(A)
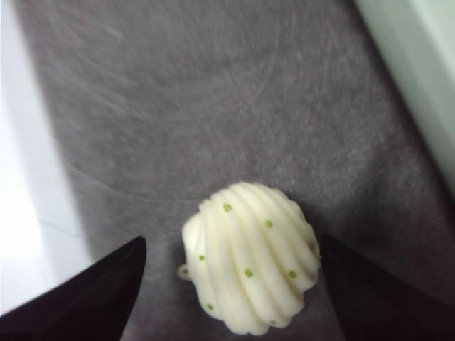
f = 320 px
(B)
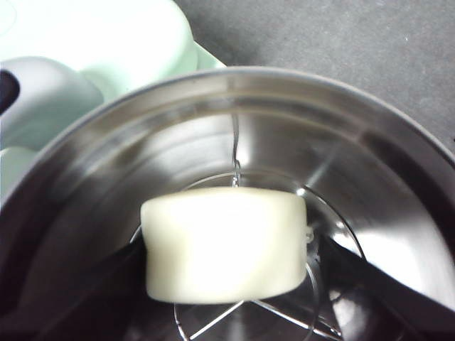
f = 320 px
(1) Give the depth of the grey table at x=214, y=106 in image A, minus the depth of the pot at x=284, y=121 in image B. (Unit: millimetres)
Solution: 51 mm.
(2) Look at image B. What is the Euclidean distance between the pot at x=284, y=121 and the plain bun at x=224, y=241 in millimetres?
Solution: 43 mm.
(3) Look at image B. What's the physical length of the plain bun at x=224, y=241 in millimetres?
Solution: 55 mm.
